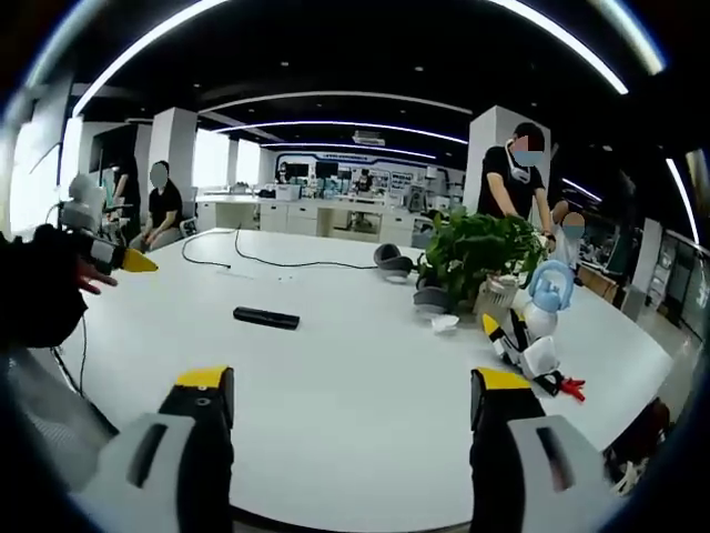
| the table @ column 355, row 389 depth (from camera) | 324 millimetres. |
| greater camera distance (point column 246, row 162, the plant @ column 468, row 247) | Point column 246, row 162. |
| point column 517, row 310 distance from viewpoint | 466 millimetres. |
| distance from camera to point column 419, row 103 | 2626 millimetres. |
| point column 448, row 178 depth value | 4516 millimetres. |
| 3D dist the table @ column 355, row 389 to the plant @ column 468, row 247 | 402 millimetres. |
| distance from point column 384, row 362 to point column 246, row 162 | 5413 millimetres. |
| point column 384, row 362 distance from viewpoint | 388 millimetres. |
